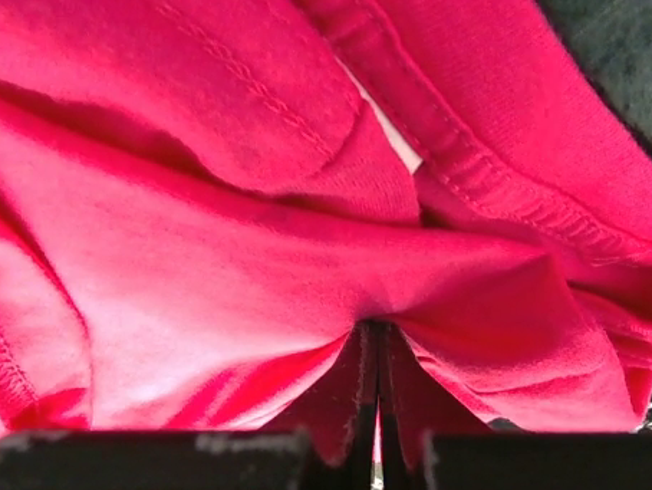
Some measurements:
> How much extra depth does the point at <259, 413> have over the point at <223, 209>?
Approx. 5.8 centimeters
> How much extra depth does the point at <282, 382> have over the point at <420, 176>?
Approx. 4.8 centimeters
> Depth reading at the point at <467, 336>?
Approx. 12.5 centimeters
> Tell me the distance from the viewpoint to the point at <402, 234>.
Approx. 10.7 centimeters
